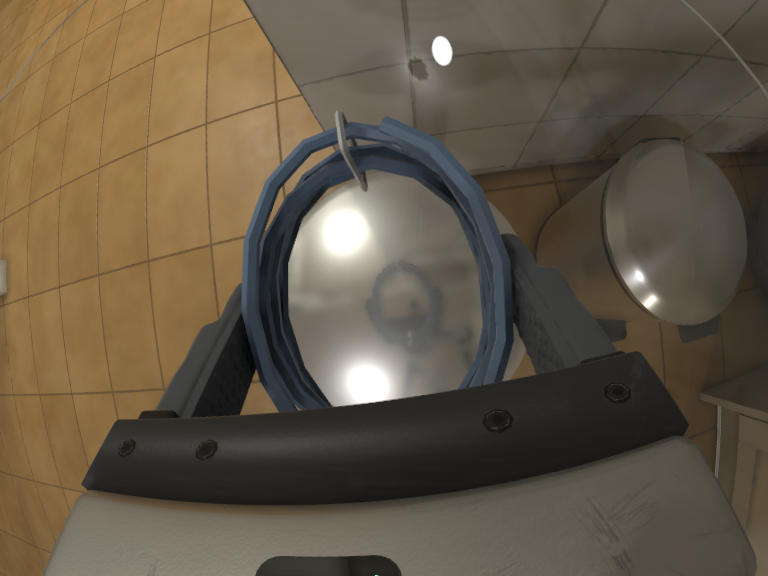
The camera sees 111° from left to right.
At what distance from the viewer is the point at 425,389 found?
0.798 feet

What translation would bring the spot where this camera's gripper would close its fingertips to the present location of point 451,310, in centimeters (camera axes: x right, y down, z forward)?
(4.5, 1.7, 9.1)

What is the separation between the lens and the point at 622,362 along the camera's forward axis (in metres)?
0.060

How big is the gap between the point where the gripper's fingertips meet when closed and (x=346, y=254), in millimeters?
104

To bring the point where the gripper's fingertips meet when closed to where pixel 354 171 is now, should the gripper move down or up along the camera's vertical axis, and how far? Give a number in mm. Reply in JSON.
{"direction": "up", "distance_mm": 38}

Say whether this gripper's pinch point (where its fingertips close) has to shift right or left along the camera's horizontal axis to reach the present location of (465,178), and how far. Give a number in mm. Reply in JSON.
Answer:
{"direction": "right", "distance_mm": 28}

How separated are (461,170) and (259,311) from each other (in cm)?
8.4

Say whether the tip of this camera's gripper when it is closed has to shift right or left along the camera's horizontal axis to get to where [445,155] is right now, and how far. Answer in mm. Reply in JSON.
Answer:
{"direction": "right", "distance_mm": 22}

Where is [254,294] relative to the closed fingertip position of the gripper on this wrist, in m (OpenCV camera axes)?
(-0.041, 0.006, -0.024)

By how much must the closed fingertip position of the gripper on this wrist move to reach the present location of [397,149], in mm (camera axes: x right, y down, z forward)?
(8, -51, -3)

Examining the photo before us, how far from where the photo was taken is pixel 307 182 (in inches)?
5.51

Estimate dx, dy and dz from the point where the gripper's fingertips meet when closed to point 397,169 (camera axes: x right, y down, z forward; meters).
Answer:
(0.008, -0.039, -0.014)

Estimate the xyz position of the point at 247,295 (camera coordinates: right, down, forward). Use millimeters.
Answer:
(-46, 3, 128)

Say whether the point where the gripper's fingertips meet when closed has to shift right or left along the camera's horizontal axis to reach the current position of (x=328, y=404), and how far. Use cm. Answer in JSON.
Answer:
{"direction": "left", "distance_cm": 2.0}

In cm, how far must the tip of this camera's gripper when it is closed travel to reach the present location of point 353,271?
10.1

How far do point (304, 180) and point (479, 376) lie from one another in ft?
0.322

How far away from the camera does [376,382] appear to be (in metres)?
0.247

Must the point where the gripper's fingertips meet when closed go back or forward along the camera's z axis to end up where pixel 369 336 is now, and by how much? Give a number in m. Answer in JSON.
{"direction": "forward", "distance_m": 0.096}

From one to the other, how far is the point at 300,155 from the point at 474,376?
0.096 m

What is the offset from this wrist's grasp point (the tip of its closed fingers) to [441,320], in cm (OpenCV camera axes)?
(3.9, 2.4, 9.2)
